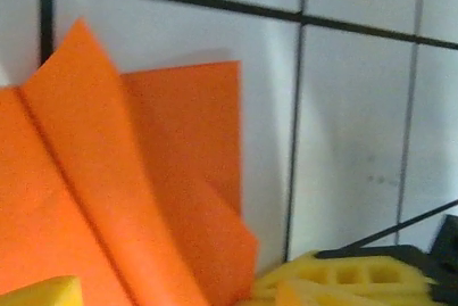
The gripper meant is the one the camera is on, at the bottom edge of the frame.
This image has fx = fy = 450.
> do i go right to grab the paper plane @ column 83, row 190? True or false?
false
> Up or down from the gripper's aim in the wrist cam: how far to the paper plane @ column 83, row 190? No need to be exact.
up by 1 centimeter
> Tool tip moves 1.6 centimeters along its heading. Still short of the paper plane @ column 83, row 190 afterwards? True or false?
true
